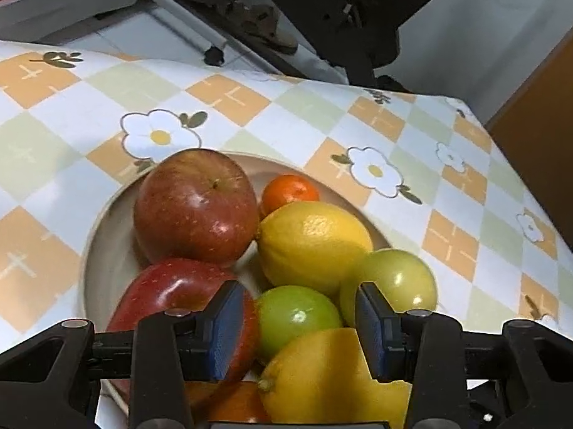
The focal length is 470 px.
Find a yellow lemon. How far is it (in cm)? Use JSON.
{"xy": [313, 243], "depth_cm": 22.9}
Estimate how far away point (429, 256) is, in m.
0.347
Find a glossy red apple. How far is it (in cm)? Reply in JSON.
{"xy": [194, 206], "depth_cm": 20.7}
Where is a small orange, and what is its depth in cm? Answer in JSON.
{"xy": [299, 186], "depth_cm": 27.9}
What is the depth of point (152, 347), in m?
0.087
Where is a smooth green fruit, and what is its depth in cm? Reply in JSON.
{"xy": [292, 311], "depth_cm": 20.5}
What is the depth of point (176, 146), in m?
0.304
